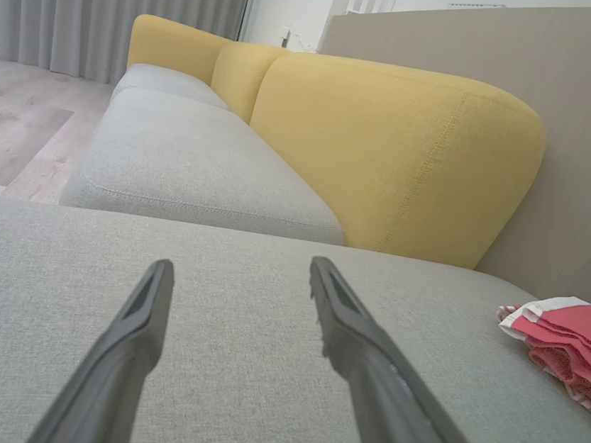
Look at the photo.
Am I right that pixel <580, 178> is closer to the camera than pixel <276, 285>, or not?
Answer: No.
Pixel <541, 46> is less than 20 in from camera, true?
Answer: No.
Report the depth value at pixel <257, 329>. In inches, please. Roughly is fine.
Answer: 12 in.
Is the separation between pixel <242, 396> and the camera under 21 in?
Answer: Yes.
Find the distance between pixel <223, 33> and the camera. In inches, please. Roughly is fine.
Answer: 134 in.
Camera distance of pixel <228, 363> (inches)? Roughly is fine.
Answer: 10 in.
